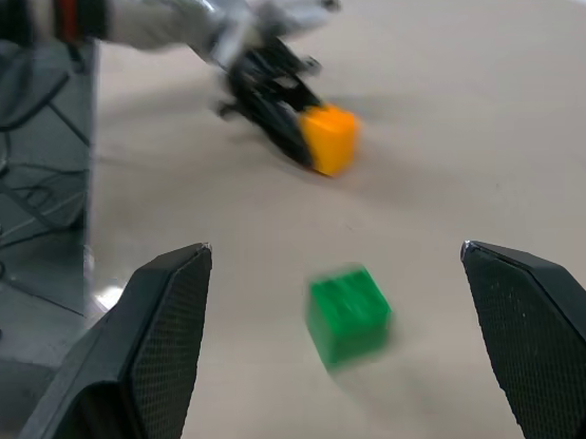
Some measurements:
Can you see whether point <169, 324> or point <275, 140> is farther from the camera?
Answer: Point <275, 140> lies farther out.
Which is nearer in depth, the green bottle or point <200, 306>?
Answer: I can't spot any green bottle.
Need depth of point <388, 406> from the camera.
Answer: Its depth is about 7.5 inches.
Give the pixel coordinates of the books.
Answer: I don't see the books anywhere in the frame.
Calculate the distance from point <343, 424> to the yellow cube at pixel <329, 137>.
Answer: It comes to 7.5 inches.
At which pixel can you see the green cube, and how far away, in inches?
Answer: <350, 315>, 7.4 inches
